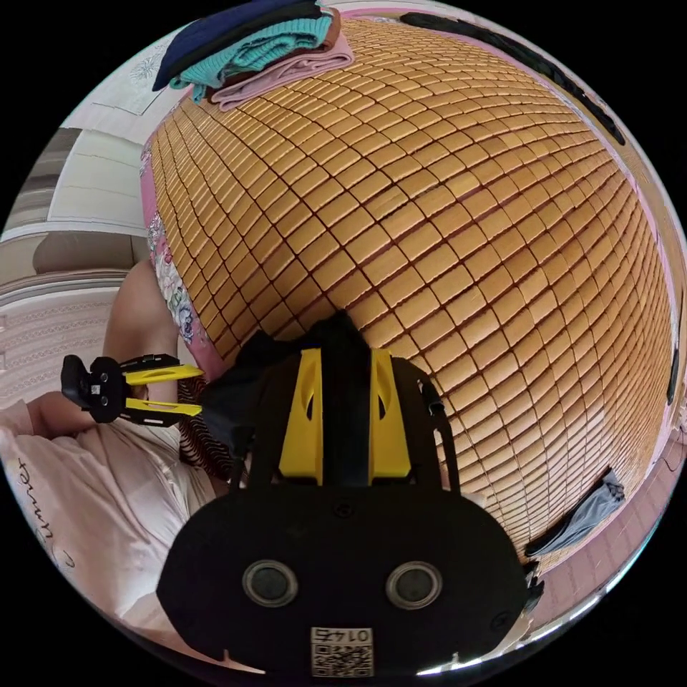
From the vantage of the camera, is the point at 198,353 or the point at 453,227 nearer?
the point at 453,227

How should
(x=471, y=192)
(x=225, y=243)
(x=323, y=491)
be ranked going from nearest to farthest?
(x=323, y=491) < (x=471, y=192) < (x=225, y=243)

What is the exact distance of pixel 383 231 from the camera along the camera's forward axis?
18.6 centimetres

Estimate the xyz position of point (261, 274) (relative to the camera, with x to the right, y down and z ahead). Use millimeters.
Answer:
(-98, -92, 227)

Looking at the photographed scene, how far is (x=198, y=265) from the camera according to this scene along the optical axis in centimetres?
25.5

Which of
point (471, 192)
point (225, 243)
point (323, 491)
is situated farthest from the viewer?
point (225, 243)

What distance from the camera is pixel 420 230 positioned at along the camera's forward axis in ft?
0.58

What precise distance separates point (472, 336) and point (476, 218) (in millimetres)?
129

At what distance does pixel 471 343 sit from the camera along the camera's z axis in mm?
184

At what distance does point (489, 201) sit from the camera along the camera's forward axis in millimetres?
147

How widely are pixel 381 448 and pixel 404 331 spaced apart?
0.16 meters

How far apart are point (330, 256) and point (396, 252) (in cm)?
7.0

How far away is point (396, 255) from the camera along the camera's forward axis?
0.19 metres

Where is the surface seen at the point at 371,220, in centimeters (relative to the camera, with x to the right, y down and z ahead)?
(3.2, -13.6, 18.6)

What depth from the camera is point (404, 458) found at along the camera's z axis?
6.1 centimetres

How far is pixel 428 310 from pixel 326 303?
0.352 ft

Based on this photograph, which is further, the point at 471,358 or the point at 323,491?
the point at 471,358

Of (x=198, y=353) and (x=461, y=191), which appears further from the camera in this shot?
(x=198, y=353)

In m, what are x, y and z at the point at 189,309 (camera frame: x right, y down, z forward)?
(-0.257, -0.067, 0.279)

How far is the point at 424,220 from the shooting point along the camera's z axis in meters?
0.17

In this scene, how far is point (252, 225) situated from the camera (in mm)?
219

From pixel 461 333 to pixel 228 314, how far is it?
0.29 m

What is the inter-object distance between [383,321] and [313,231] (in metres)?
0.13
